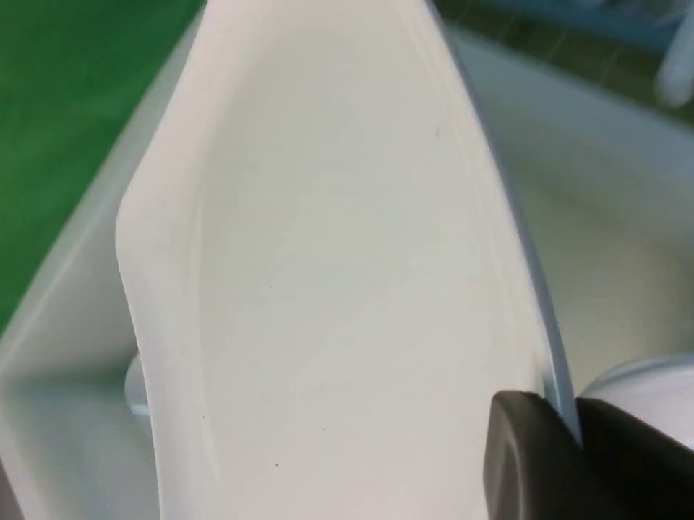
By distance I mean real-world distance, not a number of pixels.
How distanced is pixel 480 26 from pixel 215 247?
307 mm

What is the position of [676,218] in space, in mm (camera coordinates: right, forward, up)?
(129, 267, 16)

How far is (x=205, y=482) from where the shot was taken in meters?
0.24

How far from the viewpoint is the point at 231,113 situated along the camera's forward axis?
233 mm

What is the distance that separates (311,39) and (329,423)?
12.4 cm

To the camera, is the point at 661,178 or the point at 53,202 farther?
the point at 53,202

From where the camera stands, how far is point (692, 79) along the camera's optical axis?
0.29 meters

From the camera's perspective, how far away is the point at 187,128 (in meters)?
0.24

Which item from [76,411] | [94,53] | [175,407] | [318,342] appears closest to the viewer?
[318,342]

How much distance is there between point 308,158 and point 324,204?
1.7 centimetres

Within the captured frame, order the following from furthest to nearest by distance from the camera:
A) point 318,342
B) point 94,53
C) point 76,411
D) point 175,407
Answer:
point 76,411 > point 94,53 > point 175,407 > point 318,342

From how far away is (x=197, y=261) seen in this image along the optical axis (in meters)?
0.24

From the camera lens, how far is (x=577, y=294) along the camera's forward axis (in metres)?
0.39

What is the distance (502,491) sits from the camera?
0.11 meters

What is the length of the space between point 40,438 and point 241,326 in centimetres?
30.3

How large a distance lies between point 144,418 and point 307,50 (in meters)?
0.39

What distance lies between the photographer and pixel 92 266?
444 millimetres

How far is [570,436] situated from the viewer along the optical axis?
100mm

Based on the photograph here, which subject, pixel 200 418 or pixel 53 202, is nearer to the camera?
pixel 200 418

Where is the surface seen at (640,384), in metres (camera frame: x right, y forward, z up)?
(0.100, 0.229, -0.043)

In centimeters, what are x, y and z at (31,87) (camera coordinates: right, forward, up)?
(-18.9, 38.4, 10.4)

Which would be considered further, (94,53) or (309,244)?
(94,53)

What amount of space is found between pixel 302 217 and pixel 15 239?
0.30m
